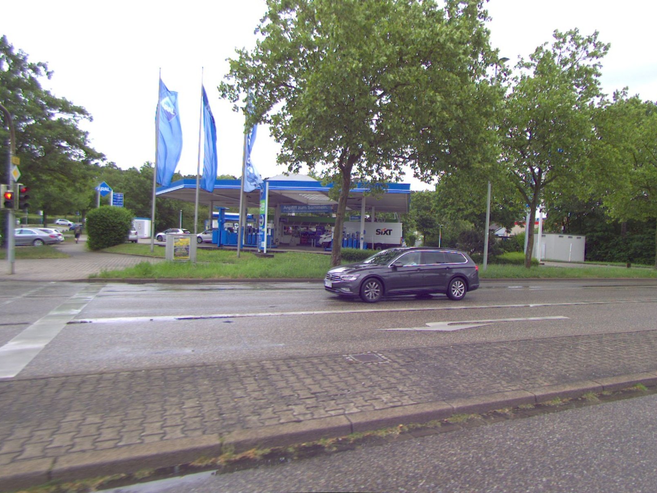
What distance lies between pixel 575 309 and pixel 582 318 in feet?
4.37

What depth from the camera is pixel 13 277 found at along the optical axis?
12.5 metres

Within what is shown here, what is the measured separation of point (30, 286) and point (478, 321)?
1100cm

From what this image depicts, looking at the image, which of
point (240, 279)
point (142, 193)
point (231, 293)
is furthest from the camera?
point (142, 193)

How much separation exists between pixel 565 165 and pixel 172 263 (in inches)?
698

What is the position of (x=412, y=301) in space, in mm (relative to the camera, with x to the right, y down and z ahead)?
(2120, 1332, 10197)

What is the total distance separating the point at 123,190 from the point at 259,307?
62.3m

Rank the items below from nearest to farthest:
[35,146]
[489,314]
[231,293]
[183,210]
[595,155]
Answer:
1. [489,314]
2. [231,293]
3. [595,155]
4. [35,146]
5. [183,210]

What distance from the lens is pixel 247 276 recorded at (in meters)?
15.0

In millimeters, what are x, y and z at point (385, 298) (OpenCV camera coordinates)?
(1486, 1298, 10467)

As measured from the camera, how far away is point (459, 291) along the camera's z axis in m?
11.6

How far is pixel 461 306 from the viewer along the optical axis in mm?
9480

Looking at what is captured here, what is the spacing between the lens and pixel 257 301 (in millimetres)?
9556

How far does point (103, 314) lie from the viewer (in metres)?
7.27

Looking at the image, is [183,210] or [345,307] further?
[183,210]

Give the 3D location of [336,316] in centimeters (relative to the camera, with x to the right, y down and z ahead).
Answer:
(17, 129, 773)

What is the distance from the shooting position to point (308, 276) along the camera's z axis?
52.3 feet

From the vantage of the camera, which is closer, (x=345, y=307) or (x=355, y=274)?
(x=345, y=307)

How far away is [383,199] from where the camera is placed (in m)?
39.5

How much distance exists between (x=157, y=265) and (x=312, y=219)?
1485 inches

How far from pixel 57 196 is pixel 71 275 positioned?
3687 centimetres

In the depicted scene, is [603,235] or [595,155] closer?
[595,155]

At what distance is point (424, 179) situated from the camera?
829 inches
